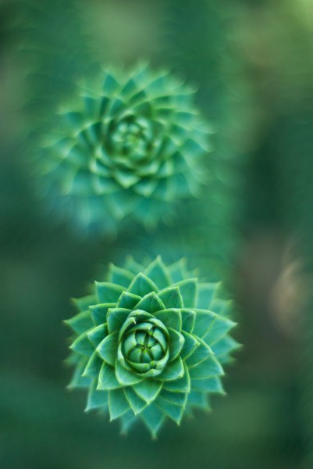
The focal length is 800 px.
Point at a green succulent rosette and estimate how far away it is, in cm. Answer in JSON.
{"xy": [151, 343], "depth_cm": 34.6}
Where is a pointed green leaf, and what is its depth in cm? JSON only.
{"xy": [153, 418], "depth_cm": 36.7}
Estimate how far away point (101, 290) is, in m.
0.366
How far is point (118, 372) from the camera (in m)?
0.339
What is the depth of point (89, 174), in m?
0.404
